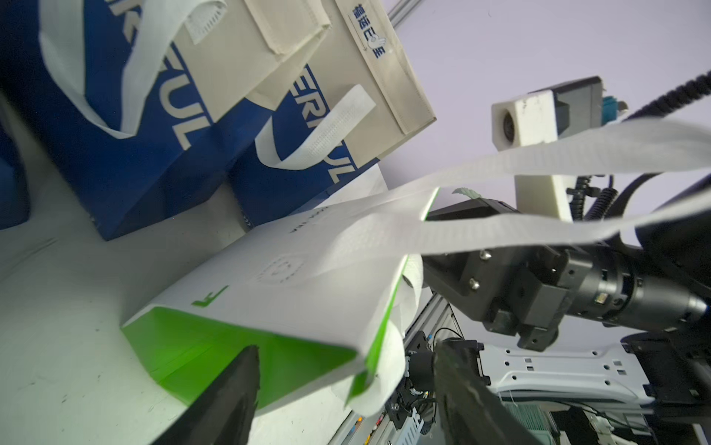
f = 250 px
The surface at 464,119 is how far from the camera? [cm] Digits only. 66.6
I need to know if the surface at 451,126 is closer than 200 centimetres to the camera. yes
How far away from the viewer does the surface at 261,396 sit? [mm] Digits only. 110
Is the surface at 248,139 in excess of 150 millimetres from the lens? yes
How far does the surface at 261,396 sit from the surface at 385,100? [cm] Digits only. 23.1
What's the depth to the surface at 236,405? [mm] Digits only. 77
